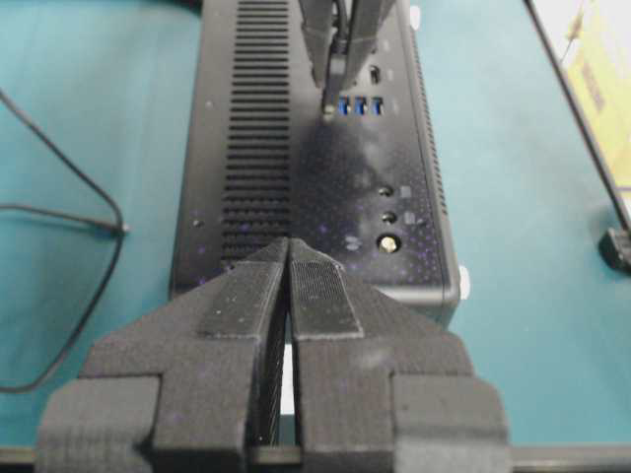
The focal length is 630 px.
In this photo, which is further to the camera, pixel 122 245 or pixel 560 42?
pixel 560 42

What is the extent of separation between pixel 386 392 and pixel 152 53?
627 mm

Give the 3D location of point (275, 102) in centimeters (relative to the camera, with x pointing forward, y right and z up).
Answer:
(32.4, -1.5, 6.7)

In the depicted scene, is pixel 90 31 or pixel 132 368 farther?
pixel 90 31

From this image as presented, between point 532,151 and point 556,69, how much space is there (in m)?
0.13

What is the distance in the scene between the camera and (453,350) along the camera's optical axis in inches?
3.46

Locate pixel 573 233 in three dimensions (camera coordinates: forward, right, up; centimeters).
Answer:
(53.0, 22.8, 0.0)

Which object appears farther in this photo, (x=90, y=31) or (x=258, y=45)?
(x=90, y=31)

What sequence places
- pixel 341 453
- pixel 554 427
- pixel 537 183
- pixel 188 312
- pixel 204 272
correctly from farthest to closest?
pixel 537 183, pixel 554 427, pixel 204 272, pixel 188 312, pixel 341 453

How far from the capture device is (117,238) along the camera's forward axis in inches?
19.98

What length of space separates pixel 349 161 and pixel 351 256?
55mm

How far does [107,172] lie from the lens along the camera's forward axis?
21.63 inches

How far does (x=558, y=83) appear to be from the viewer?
64.9 cm

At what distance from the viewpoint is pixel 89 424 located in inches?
3.03

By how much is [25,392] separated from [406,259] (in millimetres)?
301

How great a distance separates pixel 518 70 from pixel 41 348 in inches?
20.69

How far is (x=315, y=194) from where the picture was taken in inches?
11.40

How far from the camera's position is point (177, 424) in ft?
0.25

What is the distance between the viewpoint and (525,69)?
0.66 m

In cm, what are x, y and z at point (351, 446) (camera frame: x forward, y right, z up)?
(7.4, 0.6, -2.5)

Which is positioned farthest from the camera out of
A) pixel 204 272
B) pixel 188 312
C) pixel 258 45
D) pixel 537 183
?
pixel 537 183

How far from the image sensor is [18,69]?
0.63 metres

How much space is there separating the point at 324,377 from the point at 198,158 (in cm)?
23.1
